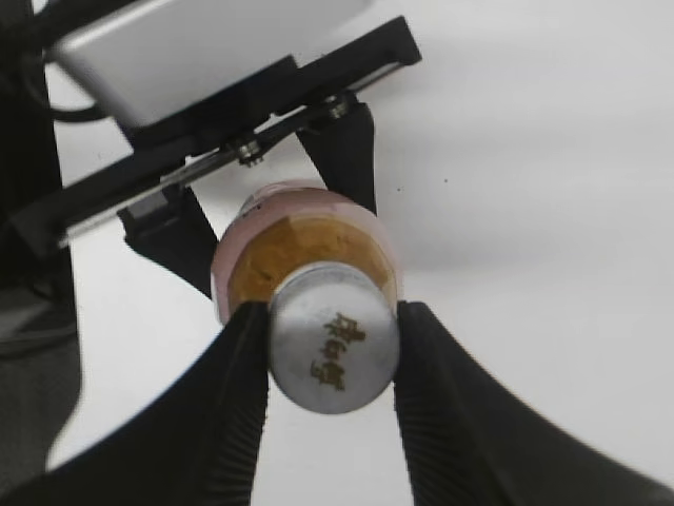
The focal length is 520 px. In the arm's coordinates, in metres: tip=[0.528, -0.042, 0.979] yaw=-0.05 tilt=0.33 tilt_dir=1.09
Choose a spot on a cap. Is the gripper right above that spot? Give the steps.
Cap: pixel (334, 352)
Going straight down, the gripper lands at: (334, 342)
Gap right in the picture ≈ -0.003 m
Gap up in the picture ≈ 0.006 m
Picture right, in the arm's axes = (cos(yaw), sin(yaw)) = (cos(-0.05), sin(-0.05)) = (0.999, -0.050)
Picture up, in the arm's axes = (-sin(yaw), cos(yaw)) = (0.050, 0.999)
Move = gap right × picture right + gap up × picture up = -0.003 × (0.999, -0.050) + 0.006 × (0.050, 0.999) = (-0.003, 0.006) m
Target = tip + move = (0.528, -0.042) + (-0.003, 0.006) = (0.525, -0.036) m
Length of the move = √((-0.003)² + 0.006²) = 0.007 m
Lined up (within 0.02 m)? 0.007 < 0.02, so yes
